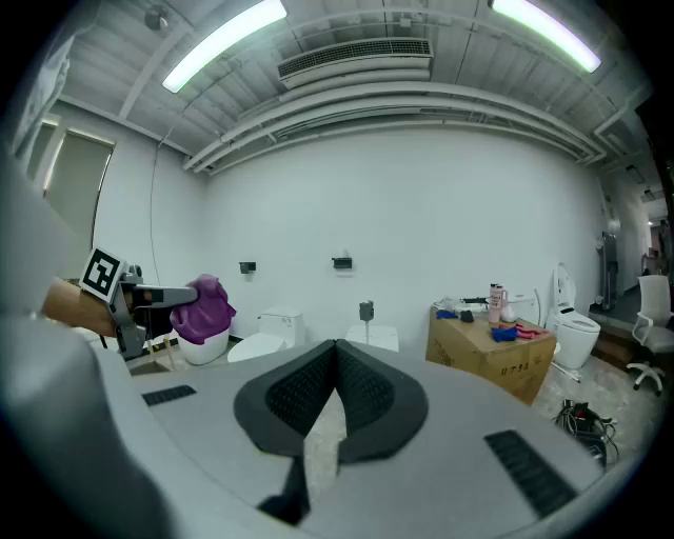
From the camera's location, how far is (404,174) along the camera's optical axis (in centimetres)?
131.6

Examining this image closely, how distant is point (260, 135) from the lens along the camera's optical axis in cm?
140.1

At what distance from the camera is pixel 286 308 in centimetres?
141.1

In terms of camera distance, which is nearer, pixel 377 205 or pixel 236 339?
pixel 377 205

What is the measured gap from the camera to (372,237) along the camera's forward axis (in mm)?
1414

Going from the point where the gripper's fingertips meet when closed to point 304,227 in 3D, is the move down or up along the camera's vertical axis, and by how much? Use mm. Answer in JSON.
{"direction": "up", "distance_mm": 471}

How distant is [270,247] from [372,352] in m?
1.815

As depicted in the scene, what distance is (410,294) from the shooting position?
1335 millimetres

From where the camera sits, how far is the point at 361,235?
143.8 cm

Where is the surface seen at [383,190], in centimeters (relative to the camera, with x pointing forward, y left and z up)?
(137.3, -43.6, 73.8)

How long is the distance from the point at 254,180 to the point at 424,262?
86.33 inches

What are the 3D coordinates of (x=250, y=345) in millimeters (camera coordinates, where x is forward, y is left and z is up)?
(1073, 674, -597)

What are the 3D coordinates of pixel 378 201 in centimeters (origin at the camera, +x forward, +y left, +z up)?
(139.0, -38.3, 62.4)

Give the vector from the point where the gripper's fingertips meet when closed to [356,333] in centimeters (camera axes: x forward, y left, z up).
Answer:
(111.1, -16.0, -46.3)

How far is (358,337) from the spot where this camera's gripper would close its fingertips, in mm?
1156

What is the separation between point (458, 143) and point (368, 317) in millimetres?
1920

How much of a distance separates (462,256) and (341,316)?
125.1 centimetres

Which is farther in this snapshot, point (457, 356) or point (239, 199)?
point (239, 199)

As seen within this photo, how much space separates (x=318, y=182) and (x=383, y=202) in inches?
27.84

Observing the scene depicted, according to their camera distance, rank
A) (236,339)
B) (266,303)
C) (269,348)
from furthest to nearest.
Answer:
(236,339) → (266,303) → (269,348)

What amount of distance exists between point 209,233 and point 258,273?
122.7 centimetres

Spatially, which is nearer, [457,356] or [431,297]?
[457,356]

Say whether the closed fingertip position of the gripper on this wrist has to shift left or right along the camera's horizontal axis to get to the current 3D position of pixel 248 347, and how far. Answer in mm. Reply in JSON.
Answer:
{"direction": "left", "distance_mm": 666}

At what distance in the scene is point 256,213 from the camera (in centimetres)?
175.7

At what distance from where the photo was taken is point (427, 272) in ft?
4.240

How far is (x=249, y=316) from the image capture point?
1812 millimetres

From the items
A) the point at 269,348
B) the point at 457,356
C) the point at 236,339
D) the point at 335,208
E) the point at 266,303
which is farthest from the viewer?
the point at 236,339
